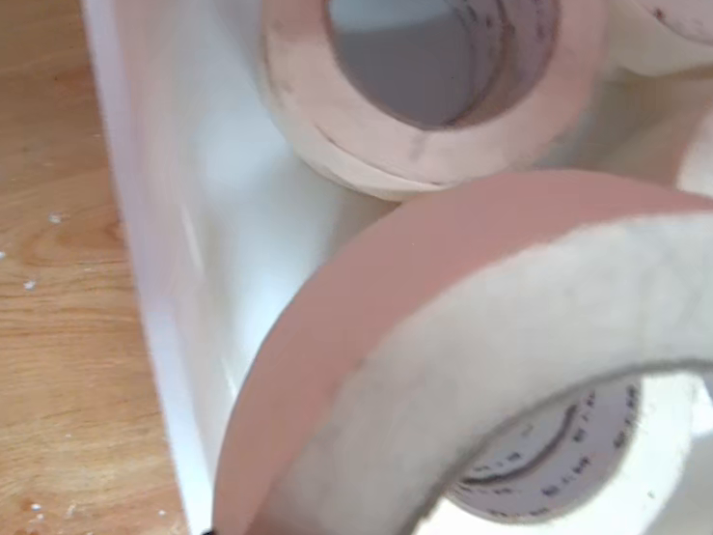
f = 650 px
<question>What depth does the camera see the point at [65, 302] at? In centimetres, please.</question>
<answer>approximately 26.3 centimetres</answer>
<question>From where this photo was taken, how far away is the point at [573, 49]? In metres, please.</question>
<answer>approximately 0.223 metres</answer>
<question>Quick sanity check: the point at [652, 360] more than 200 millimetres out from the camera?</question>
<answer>nope</answer>
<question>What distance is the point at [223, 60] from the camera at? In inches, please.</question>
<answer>approximately 10.8 inches</answer>
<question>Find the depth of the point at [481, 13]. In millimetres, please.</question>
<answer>approximately 274 millimetres</answer>
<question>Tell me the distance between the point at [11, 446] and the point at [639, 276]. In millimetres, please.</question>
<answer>approximately 260 millimetres</answer>
